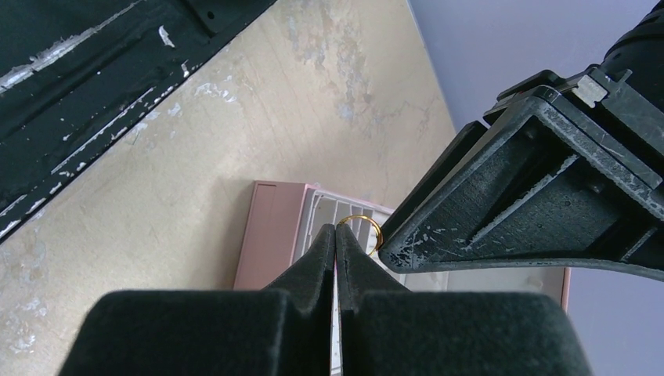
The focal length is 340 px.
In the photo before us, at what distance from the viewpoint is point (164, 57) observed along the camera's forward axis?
271 mm

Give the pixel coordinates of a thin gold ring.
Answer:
(362, 231)

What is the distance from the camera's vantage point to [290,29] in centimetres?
36.6

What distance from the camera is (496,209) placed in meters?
0.130

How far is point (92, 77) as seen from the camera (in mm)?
238

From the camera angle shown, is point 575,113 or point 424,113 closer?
point 575,113

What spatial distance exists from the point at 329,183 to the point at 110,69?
24.9 centimetres

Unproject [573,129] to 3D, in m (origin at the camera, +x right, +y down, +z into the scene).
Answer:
(0.077, -0.021, 0.110)

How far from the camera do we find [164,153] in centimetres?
28.1

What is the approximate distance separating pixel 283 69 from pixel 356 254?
308mm

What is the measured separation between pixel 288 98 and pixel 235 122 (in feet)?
0.238

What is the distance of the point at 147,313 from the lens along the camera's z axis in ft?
0.106

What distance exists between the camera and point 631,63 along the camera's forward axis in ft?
0.421

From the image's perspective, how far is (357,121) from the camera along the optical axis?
1.497ft

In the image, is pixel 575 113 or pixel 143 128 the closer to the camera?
pixel 575 113

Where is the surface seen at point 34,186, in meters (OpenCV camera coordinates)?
(-0.199, -0.004, 0.219)

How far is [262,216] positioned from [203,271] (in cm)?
7.3

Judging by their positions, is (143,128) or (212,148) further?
(212,148)
